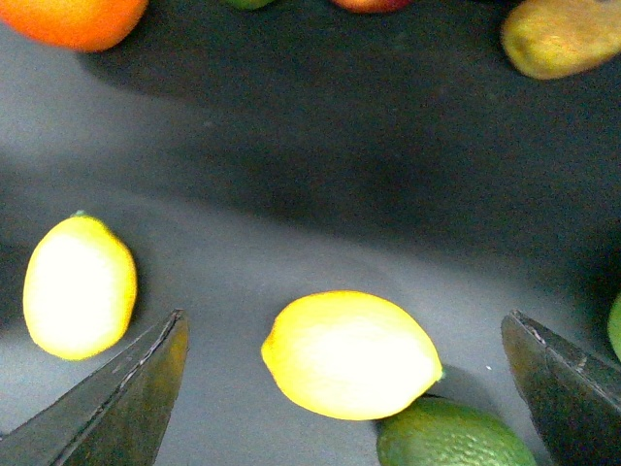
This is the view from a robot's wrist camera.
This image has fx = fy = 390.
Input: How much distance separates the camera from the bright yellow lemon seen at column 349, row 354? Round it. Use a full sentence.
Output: Relative to the camera, the bright yellow lemon seen at column 349, row 354 sits at a depth of 19 centimetres.
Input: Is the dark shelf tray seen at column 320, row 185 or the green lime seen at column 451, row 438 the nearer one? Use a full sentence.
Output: Depth-wise, of the dark shelf tray seen at column 320, row 185 and the green lime seen at column 451, row 438, the nearer is the green lime.
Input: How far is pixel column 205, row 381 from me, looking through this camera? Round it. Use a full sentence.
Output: The distance between the lens and pixel column 205, row 381 is 24 centimetres.
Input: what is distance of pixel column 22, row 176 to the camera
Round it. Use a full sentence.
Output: Measured from the camera, pixel column 22, row 176 is 26 centimetres away.
